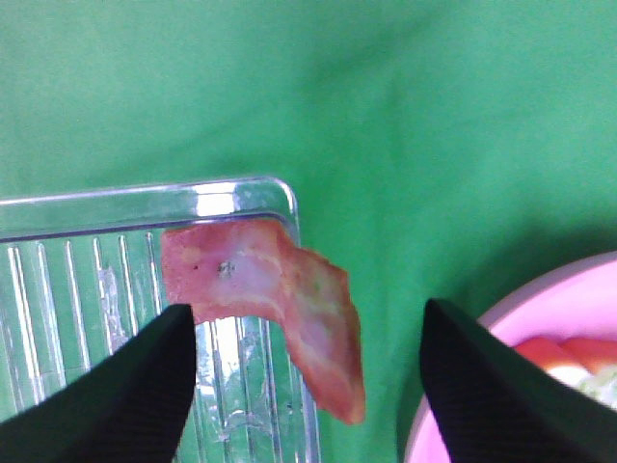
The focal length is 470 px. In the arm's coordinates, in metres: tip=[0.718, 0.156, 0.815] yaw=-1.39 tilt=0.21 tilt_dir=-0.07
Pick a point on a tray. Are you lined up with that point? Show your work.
Tray: pixel (59, 289)
Spot straight below the gripper: (303, 318)
Offset right in the image ≈ -0.096 m
Offset up in the image ≈ -0.016 m (measured in the arm's xy plane; from this camera angle, the point appears above the landing spot)
Image right, in the arm's axes = (cos(yaw), sin(yaw)) = (cos(-1.39), sin(-1.39)) = (0.180, -0.984)
Image up, in the arm's axes = (-sin(yaw), cos(yaw)) = (0.984, 0.180)
Move = offset right · image right + offset up · image up = -0.096 · (0.180, -0.984) + (-0.016) · (0.984, 0.180) = (-0.033, 0.092) m
Target = tip + move = (0.718, 0.156) + (-0.033, 0.092) = (0.685, 0.248) m
Distance to move = √((-0.033)² + 0.092²) = 0.098 m
Lined up (within 0.02 m)? 0.098 ≥ 0.02, so no
